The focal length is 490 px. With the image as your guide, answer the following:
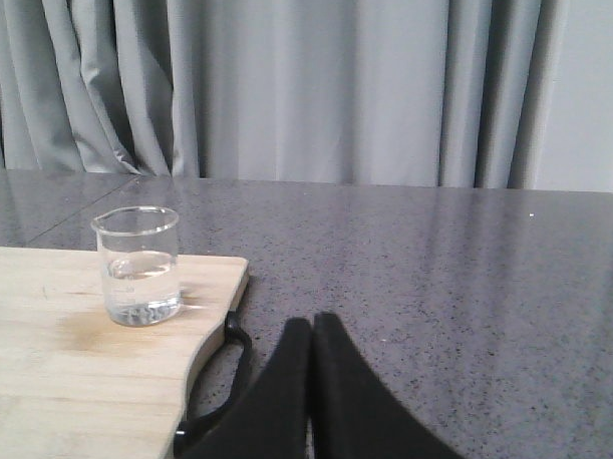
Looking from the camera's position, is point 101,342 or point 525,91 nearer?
point 101,342

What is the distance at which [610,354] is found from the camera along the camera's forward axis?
1.021 feet

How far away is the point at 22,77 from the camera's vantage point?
0.670 m

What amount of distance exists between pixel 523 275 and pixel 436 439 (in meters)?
0.391

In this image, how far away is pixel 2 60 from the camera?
26.51 inches

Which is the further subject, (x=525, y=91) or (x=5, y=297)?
(x=525, y=91)

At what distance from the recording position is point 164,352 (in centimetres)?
27.3

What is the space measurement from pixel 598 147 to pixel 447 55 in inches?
9.46

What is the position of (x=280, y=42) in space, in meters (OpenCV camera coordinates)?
(-0.034, -0.247, 0.647)

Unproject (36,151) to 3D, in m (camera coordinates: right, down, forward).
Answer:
(-0.387, -0.112, 0.716)

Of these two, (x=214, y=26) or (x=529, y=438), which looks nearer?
(x=529, y=438)

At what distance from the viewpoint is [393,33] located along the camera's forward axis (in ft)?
2.092

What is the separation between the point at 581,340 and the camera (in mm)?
326

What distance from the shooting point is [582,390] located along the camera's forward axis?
27.6cm

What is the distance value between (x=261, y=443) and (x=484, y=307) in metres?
0.330

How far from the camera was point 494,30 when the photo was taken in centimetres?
64.7

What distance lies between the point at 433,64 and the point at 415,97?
4.7 centimetres
